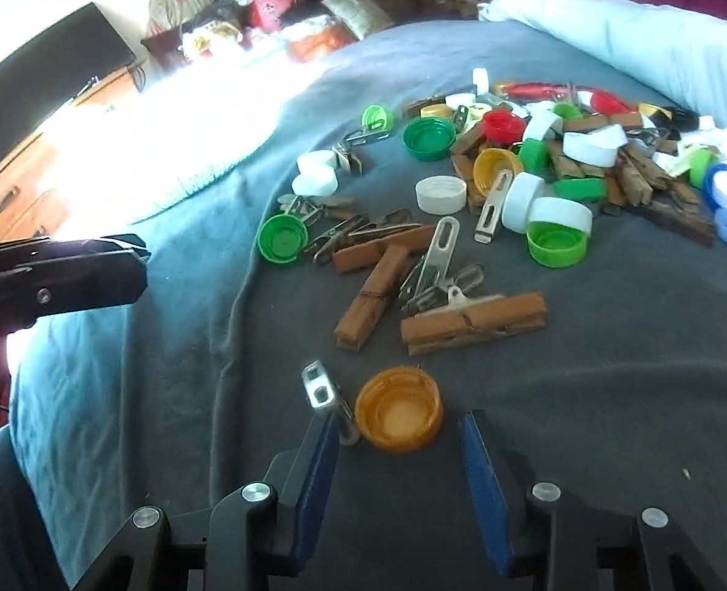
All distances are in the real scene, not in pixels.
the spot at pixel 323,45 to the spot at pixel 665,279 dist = 73.6 inches
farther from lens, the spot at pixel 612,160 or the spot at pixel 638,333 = The spot at pixel 612,160
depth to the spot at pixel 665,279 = 5.3 inches
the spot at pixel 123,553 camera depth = 2.0 inches
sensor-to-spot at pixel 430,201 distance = 8.3 inches
